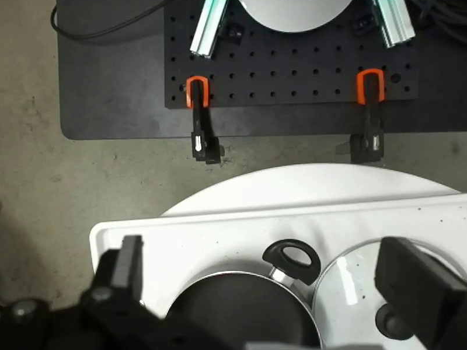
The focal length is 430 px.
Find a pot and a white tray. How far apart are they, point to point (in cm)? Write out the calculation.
Pot: pixel (244, 309), depth: about 76.3 cm
White tray: pixel (206, 240), depth: about 76.2 cm
Offset in the image plane: about 14.1 cm
Depth offset = 76.3 - 76.2 = 0.1 cm
Total distance = sqrt(offset in the image plane^2 + depth offset^2) = sqrt(14.1^2 + 0.1^2) = 14.1 cm
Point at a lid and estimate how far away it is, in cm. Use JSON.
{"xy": [346, 313], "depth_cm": 72.1}
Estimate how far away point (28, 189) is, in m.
1.88
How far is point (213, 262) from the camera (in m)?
0.76
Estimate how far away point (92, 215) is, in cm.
182.6
